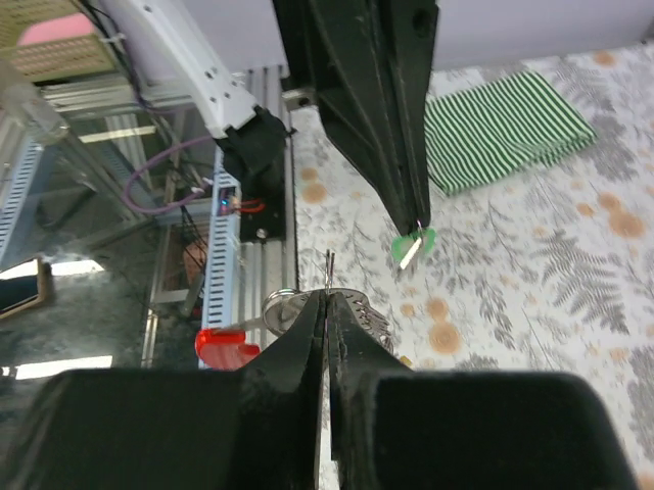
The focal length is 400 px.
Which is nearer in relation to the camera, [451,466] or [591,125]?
[451,466]

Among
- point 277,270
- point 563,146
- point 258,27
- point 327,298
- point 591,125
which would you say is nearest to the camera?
point 327,298

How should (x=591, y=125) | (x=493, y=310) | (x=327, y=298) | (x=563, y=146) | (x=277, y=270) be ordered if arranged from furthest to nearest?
(x=591, y=125) → (x=563, y=146) → (x=277, y=270) → (x=493, y=310) → (x=327, y=298)

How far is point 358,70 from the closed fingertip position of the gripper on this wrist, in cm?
8.8

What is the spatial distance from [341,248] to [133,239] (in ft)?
1.078

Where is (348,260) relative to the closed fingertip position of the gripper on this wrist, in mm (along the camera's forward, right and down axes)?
(420, 27, -3)

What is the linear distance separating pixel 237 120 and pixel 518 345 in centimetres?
44.5

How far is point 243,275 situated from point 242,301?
4.1 cm

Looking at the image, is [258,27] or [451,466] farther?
[258,27]

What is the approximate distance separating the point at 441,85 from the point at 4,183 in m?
0.806

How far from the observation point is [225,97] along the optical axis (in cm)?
48.1

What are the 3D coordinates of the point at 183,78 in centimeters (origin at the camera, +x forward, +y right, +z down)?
(46.7, -17.3, -20.2)

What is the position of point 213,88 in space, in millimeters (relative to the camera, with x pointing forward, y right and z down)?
(471, -139, -191)

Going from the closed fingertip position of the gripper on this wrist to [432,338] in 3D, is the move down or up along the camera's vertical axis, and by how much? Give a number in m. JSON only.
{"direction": "down", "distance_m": 0.094}

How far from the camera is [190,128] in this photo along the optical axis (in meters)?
0.740

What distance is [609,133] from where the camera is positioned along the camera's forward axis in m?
0.641

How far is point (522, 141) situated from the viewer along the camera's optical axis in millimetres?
630

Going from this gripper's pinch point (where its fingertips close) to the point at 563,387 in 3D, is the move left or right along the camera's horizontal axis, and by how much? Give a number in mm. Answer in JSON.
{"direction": "right", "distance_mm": 20}

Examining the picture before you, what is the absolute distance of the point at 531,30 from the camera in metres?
0.763

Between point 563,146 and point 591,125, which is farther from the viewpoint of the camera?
point 591,125

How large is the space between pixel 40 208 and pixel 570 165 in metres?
0.870

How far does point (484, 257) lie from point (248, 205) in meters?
0.355

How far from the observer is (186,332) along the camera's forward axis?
54.0 centimetres

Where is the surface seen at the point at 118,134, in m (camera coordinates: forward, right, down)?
(0.747, -0.401, -0.218)

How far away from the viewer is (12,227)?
25.78 inches

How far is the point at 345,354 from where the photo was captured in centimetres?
8.7

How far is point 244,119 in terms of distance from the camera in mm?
500
